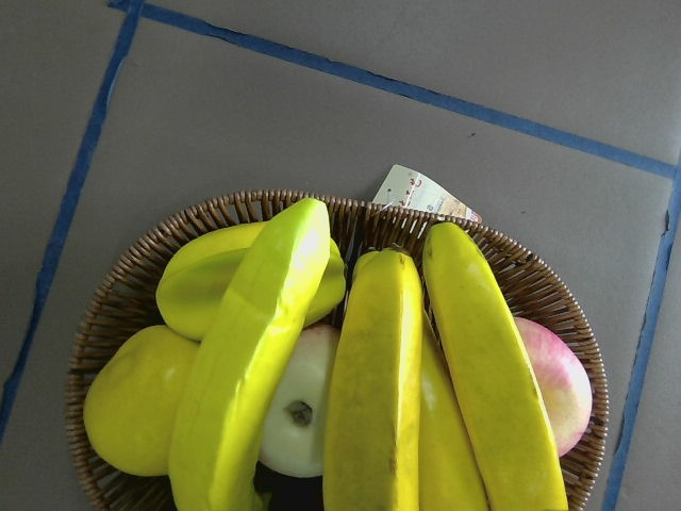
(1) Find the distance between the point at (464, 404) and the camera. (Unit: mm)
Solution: 229 millimeters
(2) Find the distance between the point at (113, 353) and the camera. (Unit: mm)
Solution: 285 millimeters
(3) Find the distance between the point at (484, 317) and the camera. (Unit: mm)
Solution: 235 millimeters
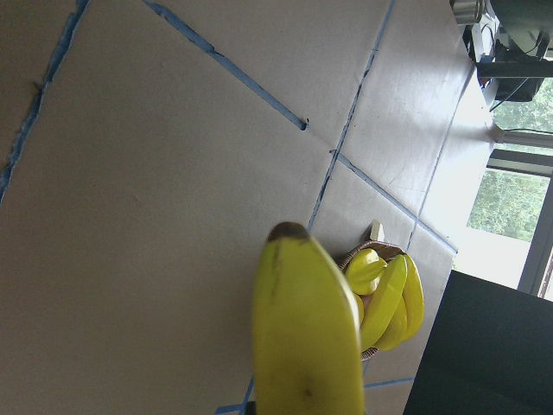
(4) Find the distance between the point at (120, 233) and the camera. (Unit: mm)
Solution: 375 millimeters
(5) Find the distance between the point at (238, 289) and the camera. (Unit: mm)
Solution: 516 millimeters
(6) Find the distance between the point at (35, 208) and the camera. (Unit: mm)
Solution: 315 millimeters
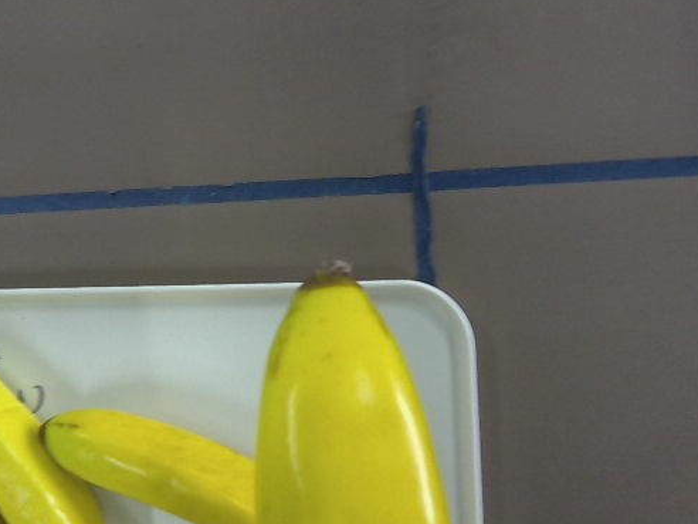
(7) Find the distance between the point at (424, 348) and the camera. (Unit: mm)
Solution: 342 millimeters
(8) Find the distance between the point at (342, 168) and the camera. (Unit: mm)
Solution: 345 millimeters
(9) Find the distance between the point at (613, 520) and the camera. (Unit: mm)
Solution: 342 millimeters
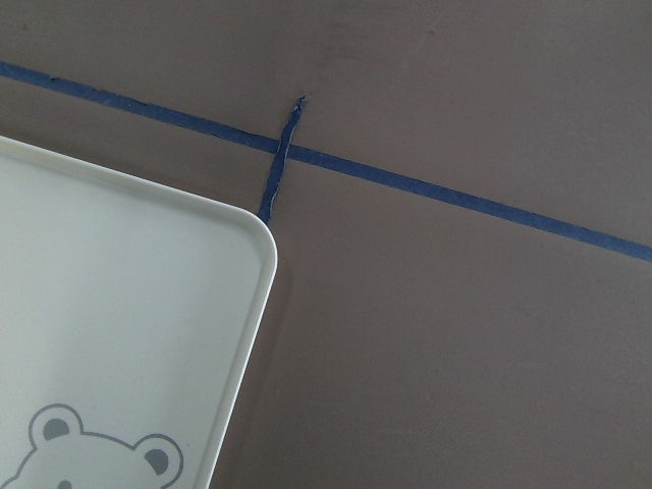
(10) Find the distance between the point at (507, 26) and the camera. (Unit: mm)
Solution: 340 millimeters
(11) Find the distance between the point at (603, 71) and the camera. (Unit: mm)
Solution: 340 millimeters
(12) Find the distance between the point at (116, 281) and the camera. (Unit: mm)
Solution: 316 millimeters
